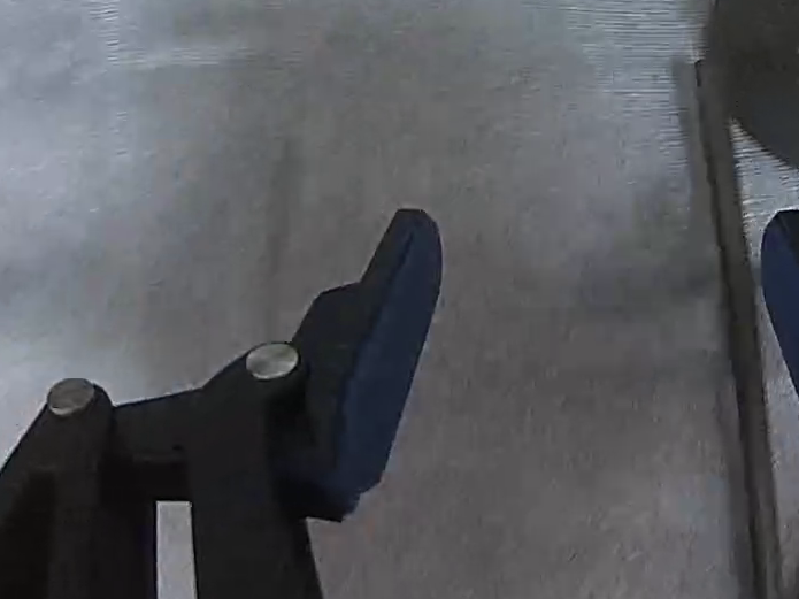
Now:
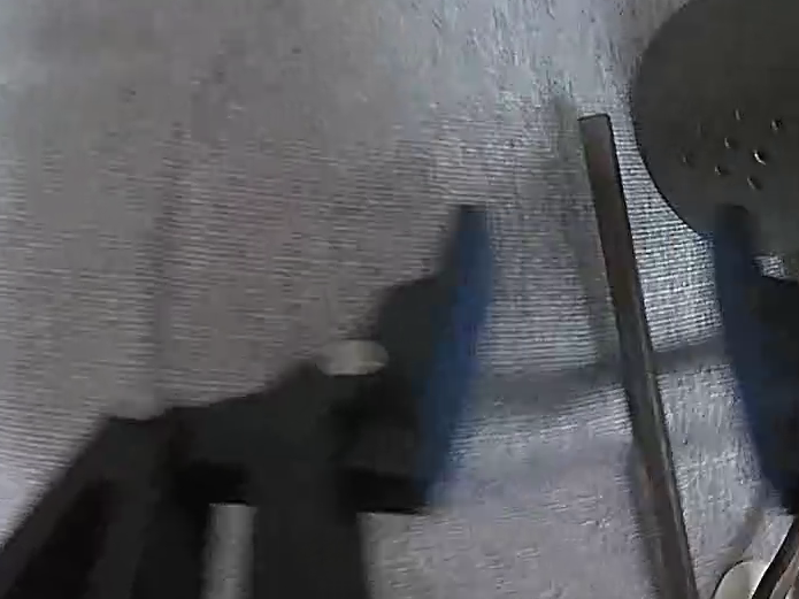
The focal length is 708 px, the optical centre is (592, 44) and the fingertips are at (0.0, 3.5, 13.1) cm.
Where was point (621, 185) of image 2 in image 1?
[702, 117]
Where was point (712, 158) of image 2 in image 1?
[776, 78]
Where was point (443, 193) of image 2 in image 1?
[534, 131]
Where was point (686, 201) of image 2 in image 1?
[763, 124]
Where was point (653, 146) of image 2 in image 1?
[727, 79]
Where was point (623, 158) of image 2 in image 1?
[702, 93]
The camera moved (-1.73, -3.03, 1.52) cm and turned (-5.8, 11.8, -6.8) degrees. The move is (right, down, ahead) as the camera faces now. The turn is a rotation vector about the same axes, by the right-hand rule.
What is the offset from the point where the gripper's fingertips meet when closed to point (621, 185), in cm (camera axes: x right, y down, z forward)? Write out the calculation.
Match in image 1: (702, 117)
Lens distortion: small
With the camera's turn undone = (702, 117) rotated by (5.8, -11.8, 6.8) degrees = (550, 48)
Parallax in y = 48 - 185 = -137 px
Pixels from centre = 48 - 44 = 4 px
Depth = (focal length × move down - pixels from centre × move ahead) / parallax = (708 × (-3.03) - 4 × 1.52) / (-137) = (-2145.24 - 6.08) / (-137) = -2151.32 / (-137) = 15.7 cm
Right of the camera = (x - centre x) × depth / focal length = (621 - 592) × 15.7 / 708 = 0.6 cm
Down from the camera = (y - centre y) × depth / focal length = (185 - 44) × 15.7 / 708 = 3.1 cm
From the fingertips = (right, down, depth) - fingertips = (0.6, 3.1, 15.7) - (0.0, 3.5, 13.1) = (0.6, -0.4, 2.6) cm
Between the fingers? no
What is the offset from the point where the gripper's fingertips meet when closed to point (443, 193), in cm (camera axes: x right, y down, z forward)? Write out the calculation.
Match in image 1: (534, 131)
Lens distortion: small
With the camera's turn undone = (534, 131) rotated by (5.8, -11.8, 6.8) degrees = (378, 44)
Parallax in y = 44 - 193 = -149 px
Pixels from centre = 44 - 44 = 0 px
Depth = (focal length × move down - pixels from centre × move ahead) / parallax = (708 × (-3.03) - 0 × 1.52) / (-149) = (-2145.24 - 0) / (-149) = -2145.24 / (-149) = 14.4 cm
Right of the camera = (x - centre x) × depth / focal length = (443 - 592) × 14.4 / 708 = -3.0 cm
Down from the camera = (y - centre y) × depth / focal length = (193 - 44) × 14.4 / 708 = 3.0 cm
From the fingertips = (right, down, depth) - fingertips = (-3.0, 3.0, 14.4) - (0.0, 3.5, 13.1) = (-3.0, -0.5, 1.3) cm
Between the fingers? maybe
